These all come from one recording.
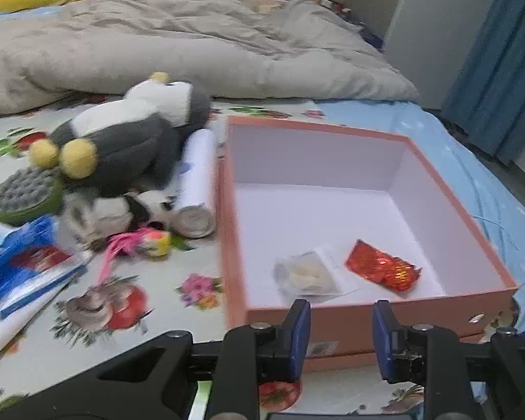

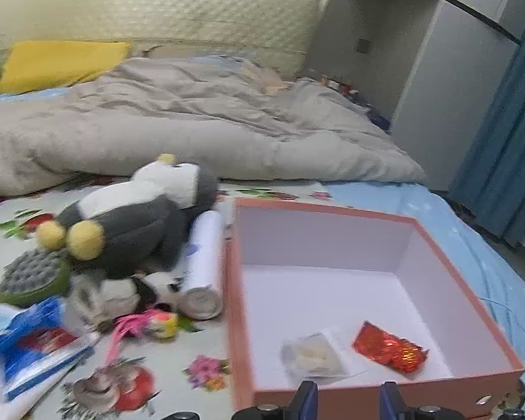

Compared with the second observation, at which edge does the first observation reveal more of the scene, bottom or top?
bottom
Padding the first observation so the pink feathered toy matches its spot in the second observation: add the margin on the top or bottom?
top
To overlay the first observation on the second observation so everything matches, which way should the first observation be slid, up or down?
down
